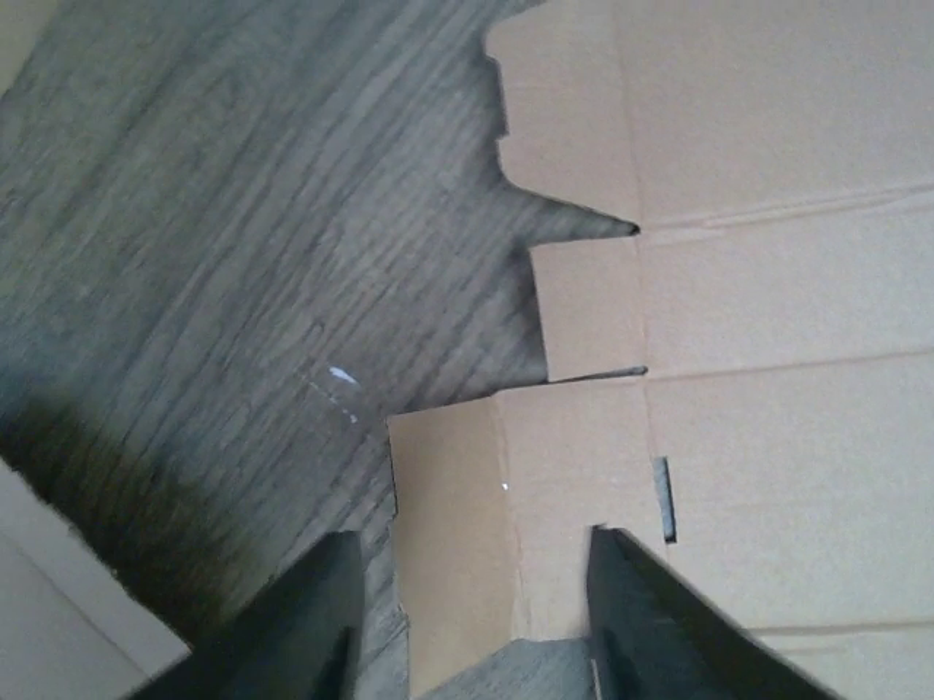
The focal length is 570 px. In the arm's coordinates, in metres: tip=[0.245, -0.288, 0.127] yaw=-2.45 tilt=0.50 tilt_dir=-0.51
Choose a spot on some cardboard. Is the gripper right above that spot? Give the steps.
Cardboard: at (756, 131)
Spot straight below the gripper: (539, 458)
Offset right in the picture: about 0.077 m
Offset up in the picture: about 0.112 m
Picture right, in the arm's axes = (cos(yaw), sin(yaw)) = (cos(-2.45), sin(-2.45)) = (-0.770, -0.638)
Picture up, in the arm's axes = (-sin(yaw), cos(yaw)) = (0.638, -0.770)
Move = offset right * picture right + offset up * picture up = 0.077 * (-0.770, -0.638) + 0.112 * (0.638, -0.770) = (0.012, -0.135) m
Target = tip + move = (0.245, -0.288) + (0.012, -0.135) = (0.257, -0.423) m
Length of the move = sqrt(0.012^2 + (-0.135)^2) = 0.136 m
Lined up (within 0.02 m)? 0.136 >= 0.02, so no
